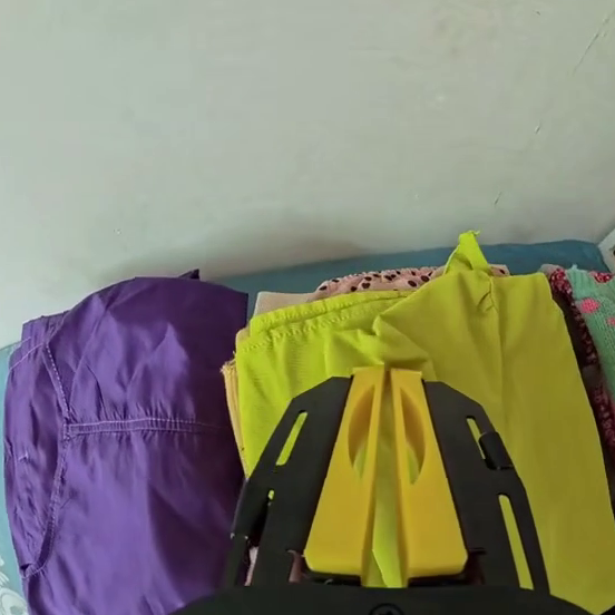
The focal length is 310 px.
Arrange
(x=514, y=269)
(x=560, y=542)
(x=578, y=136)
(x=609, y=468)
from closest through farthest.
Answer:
(x=560, y=542) → (x=609, y=468) → (x=578, y=136) → (x=514, y=269)

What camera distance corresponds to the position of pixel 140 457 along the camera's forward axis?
0.702 feet

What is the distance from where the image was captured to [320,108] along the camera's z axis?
0.277m

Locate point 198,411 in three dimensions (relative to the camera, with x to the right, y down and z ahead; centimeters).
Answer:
(-8.9, 7.7, 23.5)

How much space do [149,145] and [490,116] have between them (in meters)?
0.343

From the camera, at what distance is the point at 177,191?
0.337 m

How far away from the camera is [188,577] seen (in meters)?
0.164

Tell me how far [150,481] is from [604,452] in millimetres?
454

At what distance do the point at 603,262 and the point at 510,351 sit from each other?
0.486 meters

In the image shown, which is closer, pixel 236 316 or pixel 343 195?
pixel 236 316

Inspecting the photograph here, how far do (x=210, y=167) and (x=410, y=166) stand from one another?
0.218 meters

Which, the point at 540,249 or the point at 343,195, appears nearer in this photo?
the point at 343,195

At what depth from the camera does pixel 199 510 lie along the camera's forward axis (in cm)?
19.5

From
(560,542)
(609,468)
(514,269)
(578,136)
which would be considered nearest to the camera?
(560,542)

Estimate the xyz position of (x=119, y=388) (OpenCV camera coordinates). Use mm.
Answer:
(-170, 61, 253)

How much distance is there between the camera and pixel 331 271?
45.9 cm

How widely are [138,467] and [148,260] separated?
28.7 centimetres

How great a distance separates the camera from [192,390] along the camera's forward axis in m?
0.242

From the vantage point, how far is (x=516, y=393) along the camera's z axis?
0.610ft

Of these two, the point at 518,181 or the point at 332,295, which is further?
the point at 518,181

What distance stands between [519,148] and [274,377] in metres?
0.375

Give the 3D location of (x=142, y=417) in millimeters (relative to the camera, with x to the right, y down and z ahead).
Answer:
(-139, 80, 231)

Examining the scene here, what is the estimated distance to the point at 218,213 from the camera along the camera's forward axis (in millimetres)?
374
